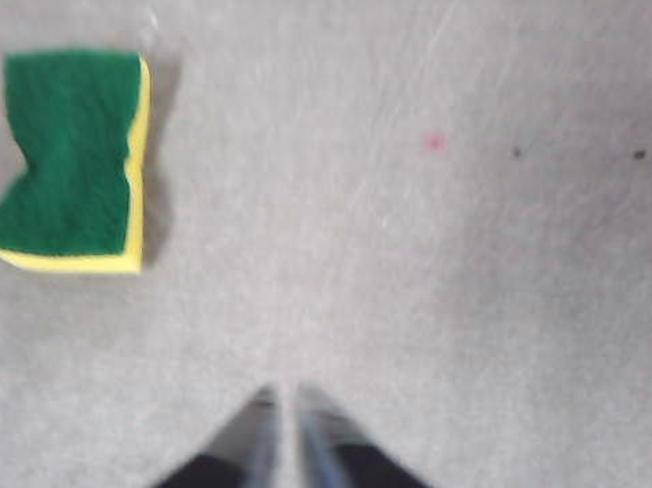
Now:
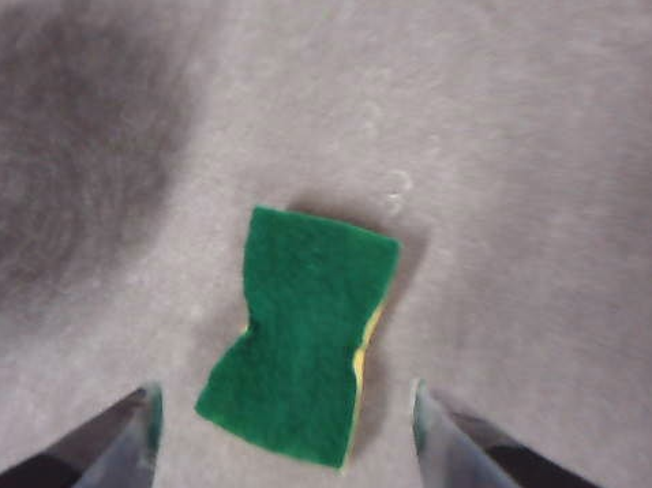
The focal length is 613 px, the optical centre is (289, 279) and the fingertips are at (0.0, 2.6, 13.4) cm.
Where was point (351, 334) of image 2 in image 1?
[115, 144]
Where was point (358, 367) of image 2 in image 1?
[131, 175]
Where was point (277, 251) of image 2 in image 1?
[30, 85]
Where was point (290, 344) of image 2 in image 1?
[59, 164]
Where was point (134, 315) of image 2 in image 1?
out of view
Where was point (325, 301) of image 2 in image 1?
[83, 120]
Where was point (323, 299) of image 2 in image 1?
[81, 117]
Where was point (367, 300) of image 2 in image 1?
[123, 110]
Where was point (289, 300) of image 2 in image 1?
[51, 126]
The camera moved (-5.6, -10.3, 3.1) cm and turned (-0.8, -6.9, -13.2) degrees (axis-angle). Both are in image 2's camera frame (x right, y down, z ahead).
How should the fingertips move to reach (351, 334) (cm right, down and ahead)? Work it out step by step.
Match in image 1: (115, 144)
Lens distortion: small
Without the rotation = (115, 144) rotated by (0.8, 6.9, 13.2) degrees = (227, 111)
Shift in y = 111 - 334 = -223 px
Pixels from centre = 111 - 279 = -168 px
Depth = (focal length * move down - pixels from centre * move ahead) / shift = (613 * (-10.3) - (-168) * 3.1) / (-223) = (-6313.9 - (-520.8)) / (-223) = -5793.1 / (-223) = 26.0 cm
Right of the camera = (x - centre x) * depth / focal length = (351 - 289) * 26.0 / 613 = 2.6 cm
Down from the camera = (y - centre y) * depth / focal length = (334 - 279) * 26.0 / 613 = 2.3 cm
From the fingertips = (right, down, depth) - fingertips = (2.6, 2.3, 26.0) - (0.0, 2.6, 13.4) = (2.6, -0.3, 12.6) cm
Between the fingers? no
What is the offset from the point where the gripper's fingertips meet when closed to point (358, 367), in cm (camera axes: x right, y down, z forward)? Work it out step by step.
Match in image 1: (131, 175)
Lens distortion: small
Without the rotation = (131, 175) rotated by (0.8, 6.9, 13.2) degrees = (235, 144)
Shift in y = 144 - 367 = -223 px
Pixels from centre = 144 - 279 = -135 px
Depth = (focal length * move down - pixels from centre * move ahead) / shift = (613 * (-10.3) - (-135) * 3.1) / (-223) = (-6313.9 - (-418.5)) / (-223) = -5895.4 / (-223) = 26.4 cm
Right of the camera = (x - centre x) * depth / focal length = (358 - 289) * 26.4 / 613 = 3.0 cm
Down from the camera = (y - centre y) * depth / focal length = (367 - 279) * 26.4 / 613 = 3.8 cm
From the fingertips = (right, down, depth) - fingertips = (3.0, 3.8, 26.4) - (0.0, 2.6, 13.4) = (3.0, 1.2, 13.0) cm
Between the fingers? no
